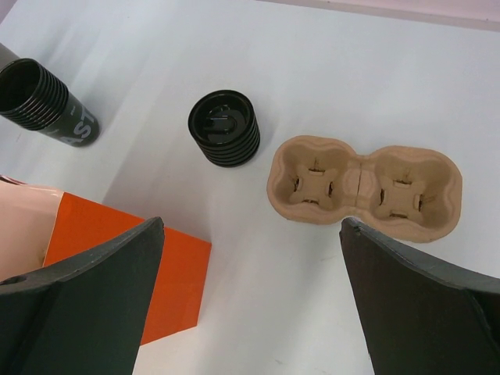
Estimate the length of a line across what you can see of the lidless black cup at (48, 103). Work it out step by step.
Physical span ~ 8.2 cm
Endpoints: (28, 129), (64, 84)
Apparent span = sqrt((64 - 28)**2 + (129 - 84)**2) = 58 px
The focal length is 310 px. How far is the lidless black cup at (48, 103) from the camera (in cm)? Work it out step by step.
Distance from the camera = focal length * physical span / apparent span = 310 * 8.2 / 58 = 43.8 cm
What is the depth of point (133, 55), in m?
0.580
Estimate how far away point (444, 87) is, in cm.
43.4
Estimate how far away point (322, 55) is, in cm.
49.2
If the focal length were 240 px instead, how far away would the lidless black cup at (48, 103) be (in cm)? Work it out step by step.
Distance from the camera = focal length * physical span / apparent span = 240 * 8.2 / 58 = 33.9 cm
